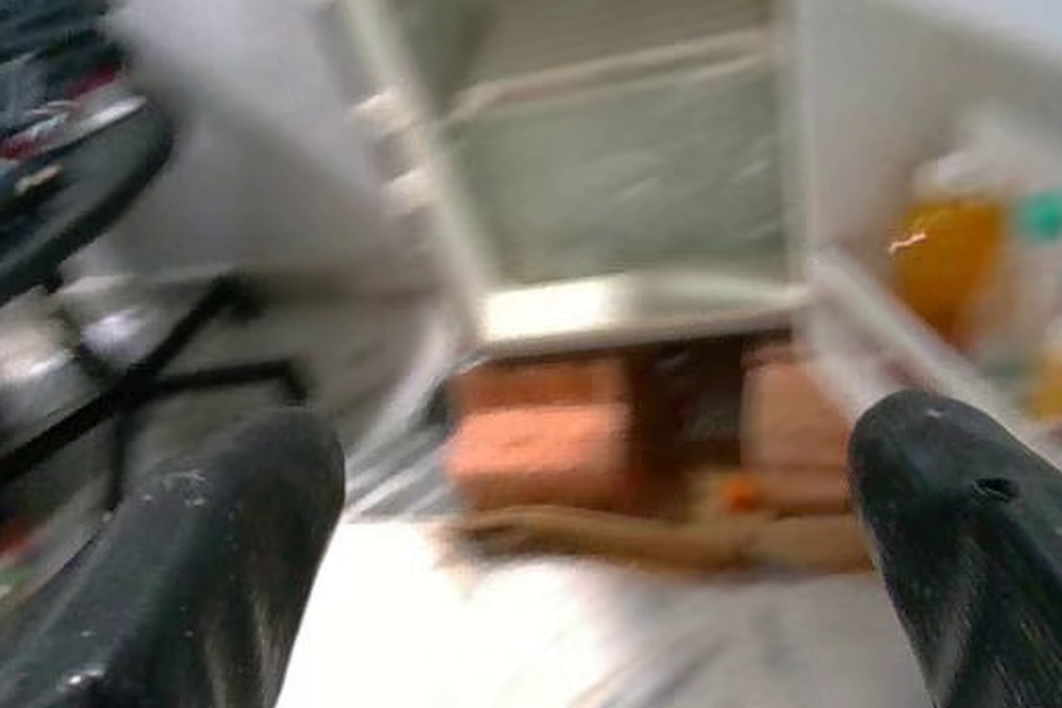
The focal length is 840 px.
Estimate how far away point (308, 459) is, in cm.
9.1
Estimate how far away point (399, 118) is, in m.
0.777
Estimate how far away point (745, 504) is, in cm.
94.7
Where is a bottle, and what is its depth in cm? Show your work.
Pixel: (947, 238)
Edge pixels: (919, 314), (978, 160)
Size in pixels = sqrt((978 - 919)^2 + (314 - 160)^2) = 165 px
Real size: about 11.1 cm
Depth = focal length * real size / size in pixels = 840 * 11.1 / 165 = 56.5 cm
